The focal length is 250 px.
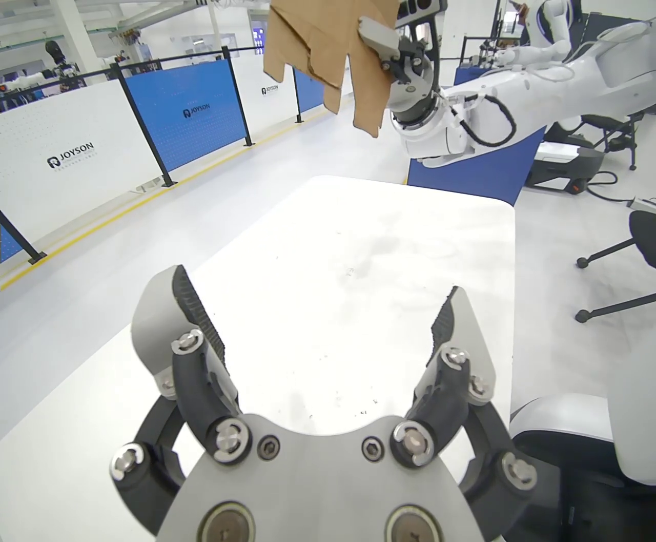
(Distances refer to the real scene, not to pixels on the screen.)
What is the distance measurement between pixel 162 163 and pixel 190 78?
1018 millimetres

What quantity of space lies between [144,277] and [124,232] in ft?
2.620

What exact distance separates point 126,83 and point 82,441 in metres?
3.129

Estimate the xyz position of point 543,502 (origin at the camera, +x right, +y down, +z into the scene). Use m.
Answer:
(0.530, 0.530, 0.503)

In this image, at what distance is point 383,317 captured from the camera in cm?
40.3

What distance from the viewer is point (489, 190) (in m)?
1.364

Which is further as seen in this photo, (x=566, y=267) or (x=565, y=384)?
(x=566, y=267)

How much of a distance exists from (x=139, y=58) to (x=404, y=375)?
5523mm

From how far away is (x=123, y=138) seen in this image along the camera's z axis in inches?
89.48

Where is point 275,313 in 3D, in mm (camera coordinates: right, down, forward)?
(-77, 62, 431)

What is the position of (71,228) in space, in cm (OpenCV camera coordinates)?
(-237.5, -47.0, 220.4)

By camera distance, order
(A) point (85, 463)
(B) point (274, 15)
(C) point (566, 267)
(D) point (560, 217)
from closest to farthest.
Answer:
(B) point (274, 15)
(A) point (85, 463)
(C) point (566, 267)
(D) point (560, 217)

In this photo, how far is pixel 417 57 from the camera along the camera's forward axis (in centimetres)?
25.2

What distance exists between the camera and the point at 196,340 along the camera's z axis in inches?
3.35

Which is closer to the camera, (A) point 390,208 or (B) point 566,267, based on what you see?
(A) point 390,208

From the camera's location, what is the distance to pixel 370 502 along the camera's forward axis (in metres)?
0.048

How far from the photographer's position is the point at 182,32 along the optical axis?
3.656 meters

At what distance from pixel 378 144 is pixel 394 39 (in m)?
3.341

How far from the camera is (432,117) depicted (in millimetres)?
328

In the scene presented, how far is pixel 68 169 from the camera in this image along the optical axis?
198.7 cm

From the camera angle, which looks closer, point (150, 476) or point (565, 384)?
point (150, 476)

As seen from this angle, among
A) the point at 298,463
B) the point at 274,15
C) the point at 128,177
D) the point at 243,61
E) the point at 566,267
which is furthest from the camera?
the point at 243,61

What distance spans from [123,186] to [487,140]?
124.48 inches
